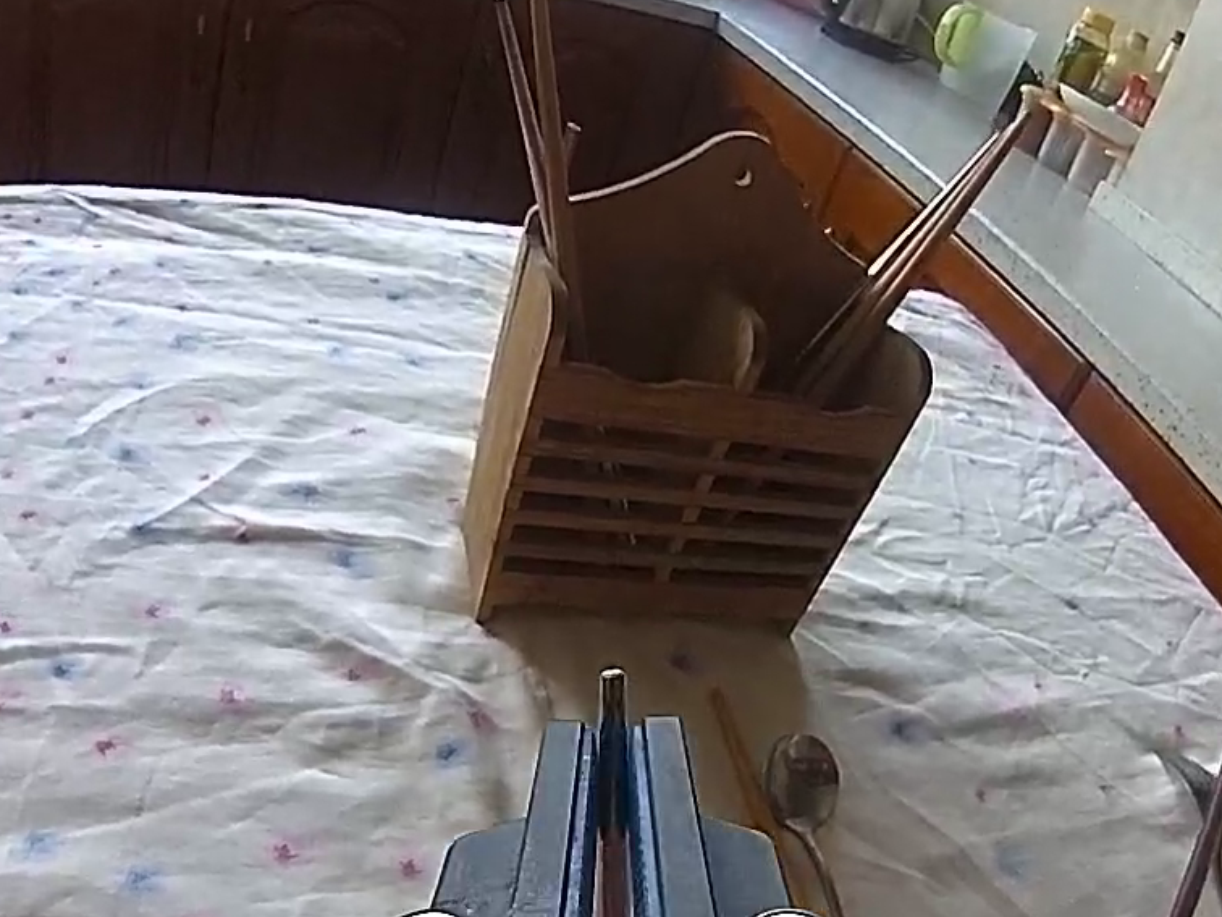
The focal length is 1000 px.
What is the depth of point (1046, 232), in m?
0.929
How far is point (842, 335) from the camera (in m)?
0.386
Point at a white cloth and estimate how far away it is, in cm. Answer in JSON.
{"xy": [86, 670], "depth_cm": 30.7}
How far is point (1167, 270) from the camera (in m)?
1.004
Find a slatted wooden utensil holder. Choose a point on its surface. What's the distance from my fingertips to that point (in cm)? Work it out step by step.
Where the fingertips would meet: at (597, 754), depth ~ 13.1 cm
Slatted wooden utensil holder: at (626, 487), depth ~ 35.7 cm
Ahead = object depth - fingertip depth = 35.7 - 13.1 = 22.6 cm
Right of the fingertips ~ 1.0 cm
Down from the fingertips ~ -3.7 cm
Distance = sqrt(ahead**2 + right**2 + down**2) = sqrt(22.6**2 + 1.0**2 + (-3.7)**2) = 22.9 cm
